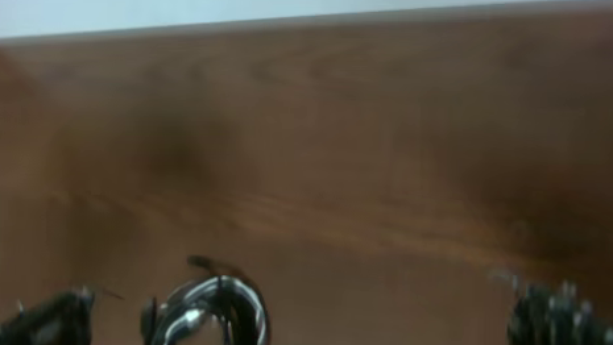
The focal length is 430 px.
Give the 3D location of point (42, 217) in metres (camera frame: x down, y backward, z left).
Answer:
(0.065, -0.596, 0.379)

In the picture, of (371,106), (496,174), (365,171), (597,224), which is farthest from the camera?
(371,106)

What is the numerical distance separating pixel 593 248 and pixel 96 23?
2.791ft

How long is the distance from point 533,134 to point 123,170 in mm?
521

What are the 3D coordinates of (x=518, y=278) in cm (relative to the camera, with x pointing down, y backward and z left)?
(9.5, -38.9, -19.0)

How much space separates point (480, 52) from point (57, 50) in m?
0.77

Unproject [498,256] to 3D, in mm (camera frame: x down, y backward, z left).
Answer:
(78, -404, -179)

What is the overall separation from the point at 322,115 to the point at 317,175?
8.9 cm

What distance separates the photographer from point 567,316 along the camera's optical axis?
0.261ft

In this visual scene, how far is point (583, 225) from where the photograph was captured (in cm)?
39.8

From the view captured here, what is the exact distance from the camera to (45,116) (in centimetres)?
72.2

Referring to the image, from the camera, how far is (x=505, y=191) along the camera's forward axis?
1.425ft

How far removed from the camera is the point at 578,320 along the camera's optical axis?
0.08 metres

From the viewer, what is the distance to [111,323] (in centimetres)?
47.8

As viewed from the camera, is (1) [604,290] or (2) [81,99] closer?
(1) [604,290]

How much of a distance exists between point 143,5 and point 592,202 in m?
0.71

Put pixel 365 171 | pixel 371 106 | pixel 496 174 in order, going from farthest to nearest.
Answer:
pixel 371 106 → pixel 365 171 → pixel 496 174

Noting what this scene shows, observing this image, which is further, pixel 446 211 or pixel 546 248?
pixel 446 211

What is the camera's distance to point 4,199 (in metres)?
0.64

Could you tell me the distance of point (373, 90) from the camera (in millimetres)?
549

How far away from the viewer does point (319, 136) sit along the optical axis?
534 mm

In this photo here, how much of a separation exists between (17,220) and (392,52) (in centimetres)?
58.6
